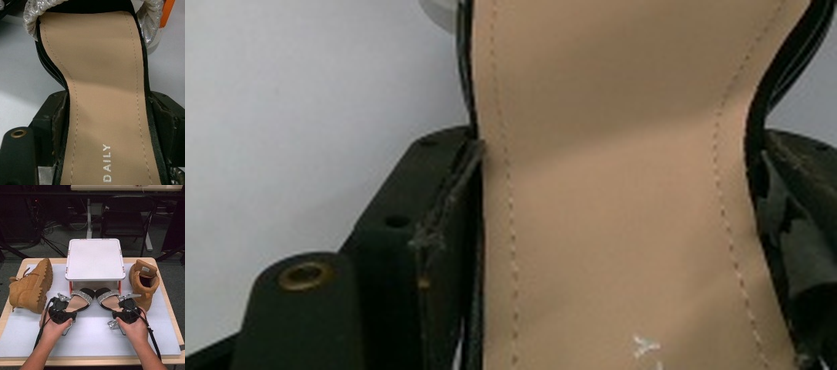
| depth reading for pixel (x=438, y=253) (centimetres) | 7.6 |
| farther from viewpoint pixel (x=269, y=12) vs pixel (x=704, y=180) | pixel (x=269, y=12) |
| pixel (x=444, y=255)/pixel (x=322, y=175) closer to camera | pixel (x=444, y=255) |
